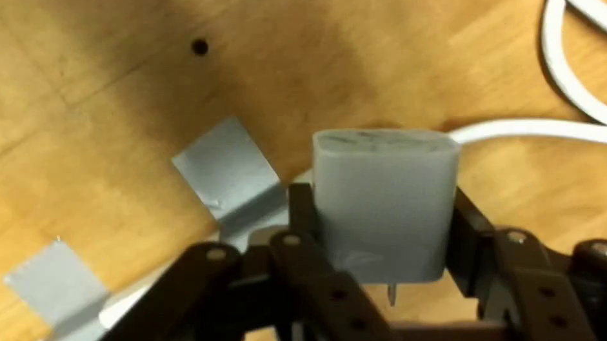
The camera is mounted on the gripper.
The surface at x=115, y=71 is at a depth of 263mm.
The distance from the camera to the surface at x=97, y=310 is 282mm.
From the lens, the surface at x=128, y=205 is about 284mm away.
The real-world distance between the surface at x=246, y=64 and the surface at x=97, y=310 is approximately 171mm.
The surface at x=246, y=64 lies at roughly 268mm from the camera.
